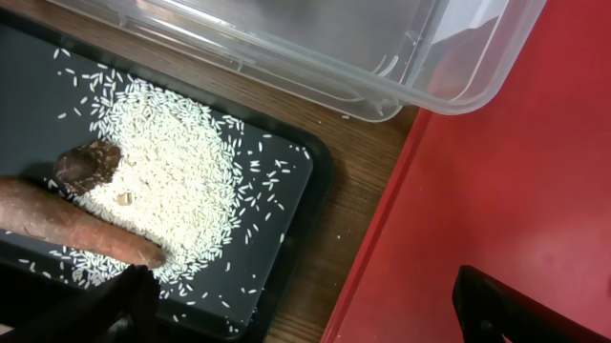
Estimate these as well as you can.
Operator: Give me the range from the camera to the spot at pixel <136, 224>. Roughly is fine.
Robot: 9 in
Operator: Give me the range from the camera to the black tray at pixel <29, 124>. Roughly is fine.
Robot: 8 in
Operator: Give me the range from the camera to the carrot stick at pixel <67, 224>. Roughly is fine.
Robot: 8 in
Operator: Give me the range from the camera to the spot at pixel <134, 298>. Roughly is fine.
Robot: 3 in
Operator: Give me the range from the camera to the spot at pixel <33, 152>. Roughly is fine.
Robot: 8 in
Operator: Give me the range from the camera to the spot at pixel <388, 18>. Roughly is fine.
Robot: 8 in
